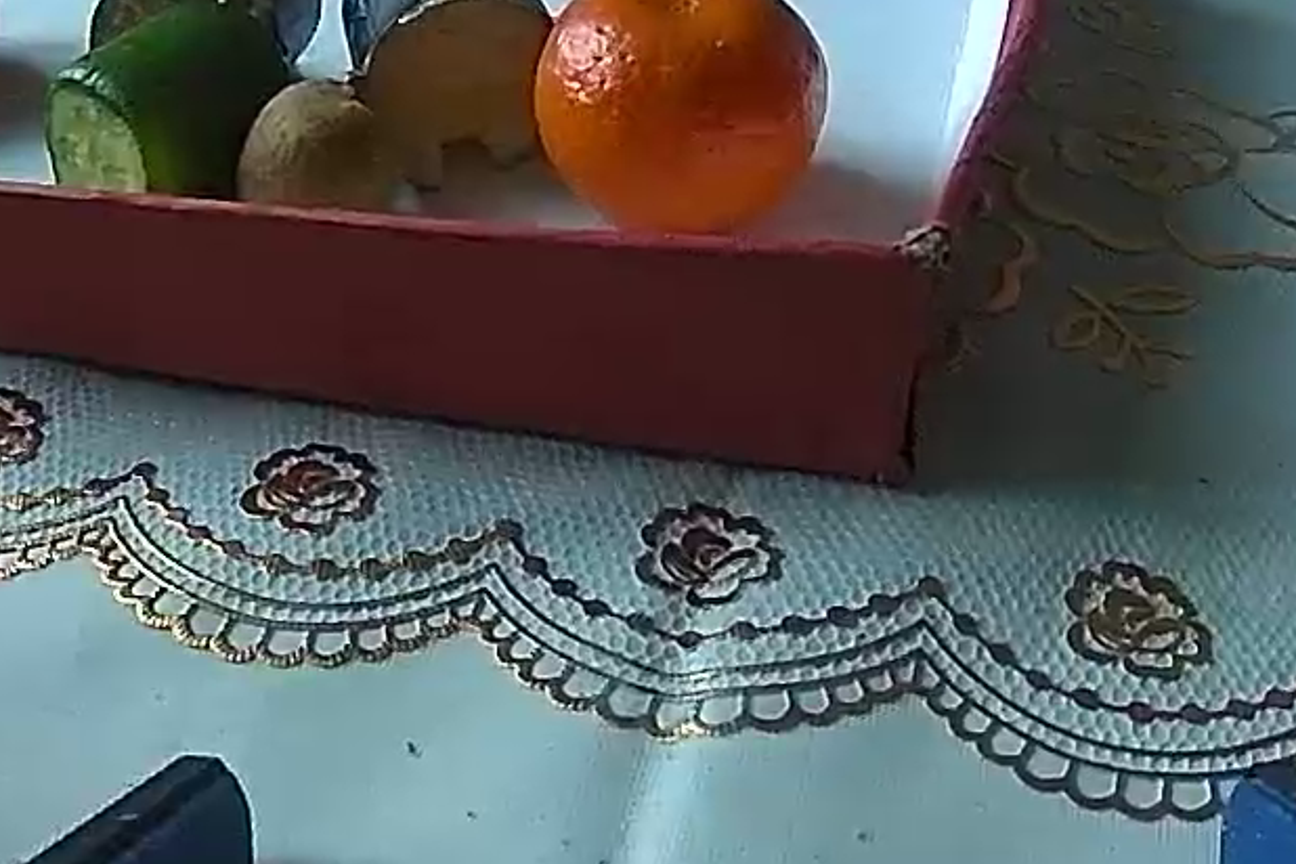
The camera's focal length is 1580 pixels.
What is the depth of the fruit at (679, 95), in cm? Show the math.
Physical size ≈ 4.3 cm
Edge pixels: (535, 95), (825, 95)
Size in pixels = 825 - 535 = 290 px
Distance from the camera = focal length · physical size / size in pixels = 1580 · 4.3 / 290 = 23.4 cm
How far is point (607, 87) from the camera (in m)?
0.222
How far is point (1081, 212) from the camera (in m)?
0.255
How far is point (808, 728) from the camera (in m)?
0.170
